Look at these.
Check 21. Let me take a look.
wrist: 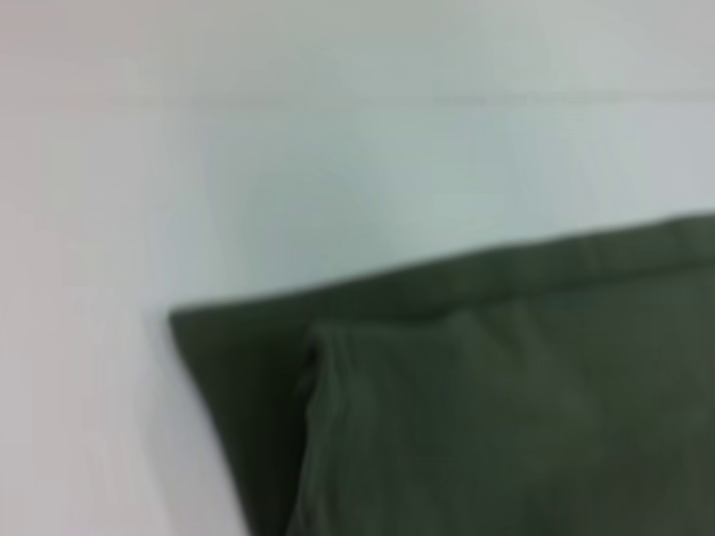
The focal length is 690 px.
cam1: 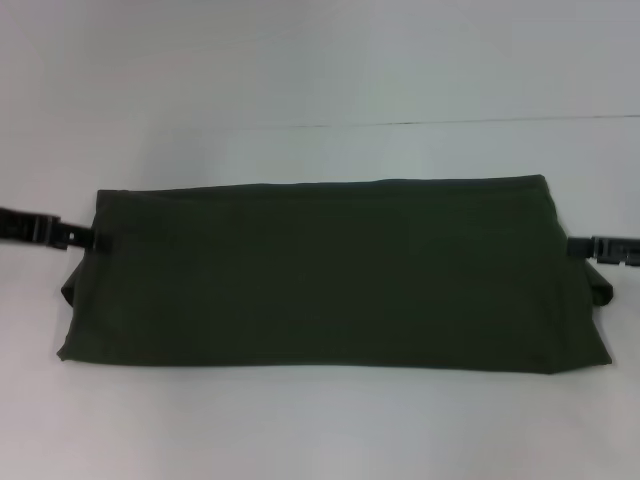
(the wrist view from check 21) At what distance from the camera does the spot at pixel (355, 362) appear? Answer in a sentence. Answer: The depth is 300 mm.
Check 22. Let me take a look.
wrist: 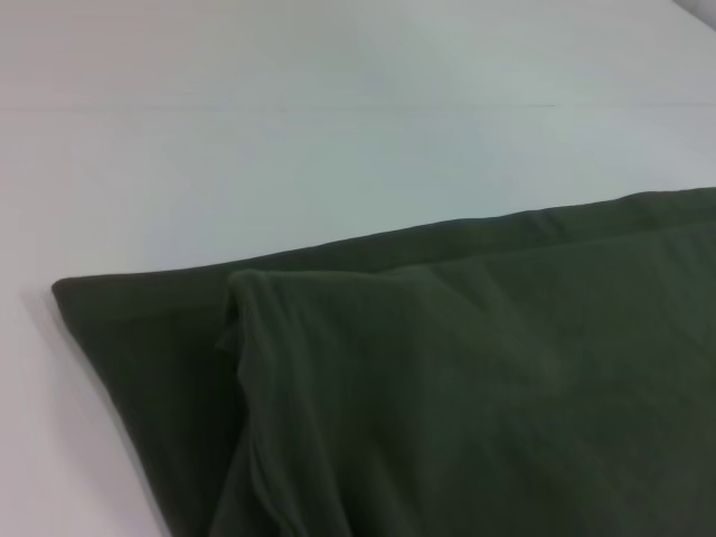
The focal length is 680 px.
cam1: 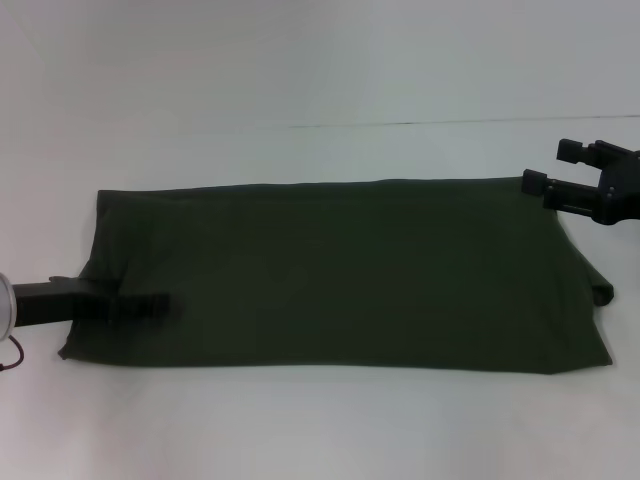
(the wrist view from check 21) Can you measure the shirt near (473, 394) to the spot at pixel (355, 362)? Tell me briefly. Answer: 59 mm or so.
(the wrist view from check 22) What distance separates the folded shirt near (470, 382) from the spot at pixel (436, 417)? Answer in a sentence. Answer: It comes to 25 mm.
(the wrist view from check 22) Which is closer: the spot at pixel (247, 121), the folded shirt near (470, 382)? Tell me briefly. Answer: Looks like the folded shirt near (470, 382).
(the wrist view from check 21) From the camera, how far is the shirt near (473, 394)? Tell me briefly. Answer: Looks like 317 mm.
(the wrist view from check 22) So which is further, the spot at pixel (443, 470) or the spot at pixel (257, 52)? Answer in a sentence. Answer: The spot at pixel (257, 52) is further.
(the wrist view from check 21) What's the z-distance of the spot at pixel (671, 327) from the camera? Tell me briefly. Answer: About 395 mm.
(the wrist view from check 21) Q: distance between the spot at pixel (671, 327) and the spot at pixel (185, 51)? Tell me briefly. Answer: Looks like 305 mm.
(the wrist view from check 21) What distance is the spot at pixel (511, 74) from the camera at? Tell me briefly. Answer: Roughly 470 mm.
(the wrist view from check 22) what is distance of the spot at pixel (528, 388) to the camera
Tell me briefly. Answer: Close to 266 mm.
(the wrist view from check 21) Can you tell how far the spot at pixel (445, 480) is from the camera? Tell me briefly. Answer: Estimated at 290 mm.
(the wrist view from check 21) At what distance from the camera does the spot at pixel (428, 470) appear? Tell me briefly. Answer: Depth: 289 mm.
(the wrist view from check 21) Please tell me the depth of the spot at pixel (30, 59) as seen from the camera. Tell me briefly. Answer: About 324 mm.
